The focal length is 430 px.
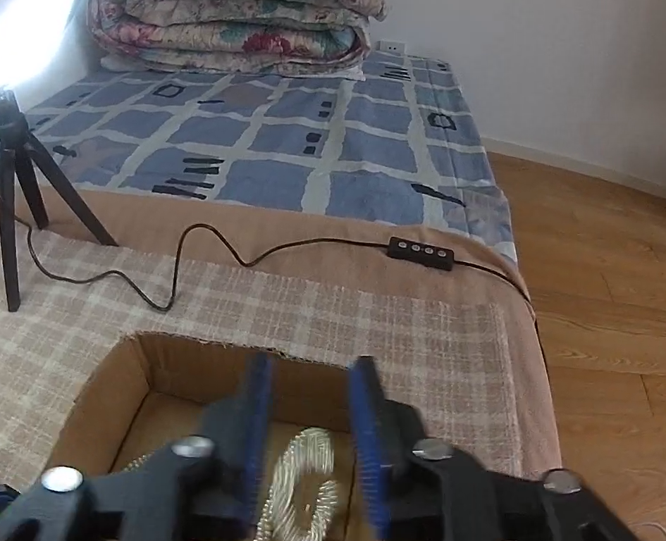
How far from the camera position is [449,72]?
3.756 ft

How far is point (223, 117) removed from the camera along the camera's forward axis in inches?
29.06

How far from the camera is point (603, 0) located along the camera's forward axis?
1.040 metres

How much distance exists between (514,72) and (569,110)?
25.3 cm

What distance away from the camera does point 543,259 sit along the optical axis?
3.374ft

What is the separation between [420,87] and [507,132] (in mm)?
608

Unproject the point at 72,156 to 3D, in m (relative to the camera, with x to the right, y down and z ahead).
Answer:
(-0.411, -0.179, 0.581)

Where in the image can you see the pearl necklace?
(297,501)

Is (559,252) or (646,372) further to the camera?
(559,252)

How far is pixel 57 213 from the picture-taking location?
0.450 m

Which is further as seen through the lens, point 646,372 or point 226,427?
point 646,372

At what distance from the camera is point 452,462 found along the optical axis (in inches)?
3.07

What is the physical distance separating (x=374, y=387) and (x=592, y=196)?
5.072 ft

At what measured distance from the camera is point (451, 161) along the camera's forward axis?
2.229 ft

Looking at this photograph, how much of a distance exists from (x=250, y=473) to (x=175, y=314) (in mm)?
306

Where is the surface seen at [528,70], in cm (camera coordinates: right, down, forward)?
(68.6, -67.7, 127.2)

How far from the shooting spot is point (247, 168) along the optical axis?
1.938ft

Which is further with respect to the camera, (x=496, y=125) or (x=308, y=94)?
(x=496, y=125)
